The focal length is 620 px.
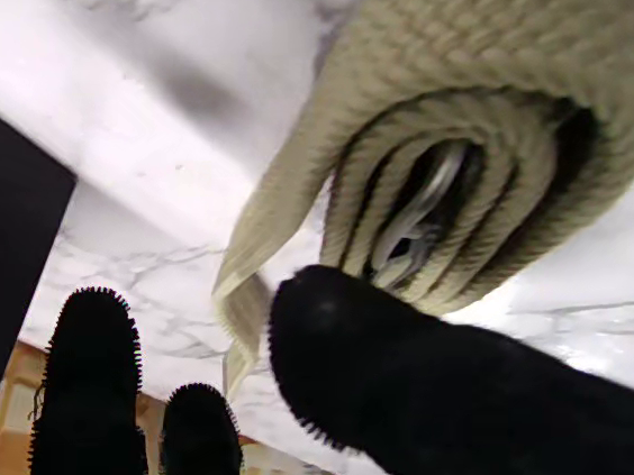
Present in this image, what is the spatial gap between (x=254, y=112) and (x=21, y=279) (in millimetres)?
99

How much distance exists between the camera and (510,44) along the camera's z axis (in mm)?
106

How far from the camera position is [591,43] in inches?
4.18

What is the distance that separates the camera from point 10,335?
0.191 metres

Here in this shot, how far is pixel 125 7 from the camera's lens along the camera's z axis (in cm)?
14.2

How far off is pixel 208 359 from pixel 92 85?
0.307 meters

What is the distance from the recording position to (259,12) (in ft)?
0.454

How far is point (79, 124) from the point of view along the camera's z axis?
0.190 meters

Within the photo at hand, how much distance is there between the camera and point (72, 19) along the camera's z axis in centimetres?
14.8

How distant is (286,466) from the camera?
1342 millimetres

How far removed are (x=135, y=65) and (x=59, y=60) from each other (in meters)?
0.023

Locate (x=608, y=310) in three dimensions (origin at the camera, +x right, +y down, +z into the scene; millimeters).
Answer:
(102, 27, 241)

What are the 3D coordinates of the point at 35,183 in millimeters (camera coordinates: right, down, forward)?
(-98, -19, 203)

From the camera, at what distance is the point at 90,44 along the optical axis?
6.10 inches

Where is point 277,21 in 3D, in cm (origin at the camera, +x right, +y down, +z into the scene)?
(-1.0, -4.7, 14.0)
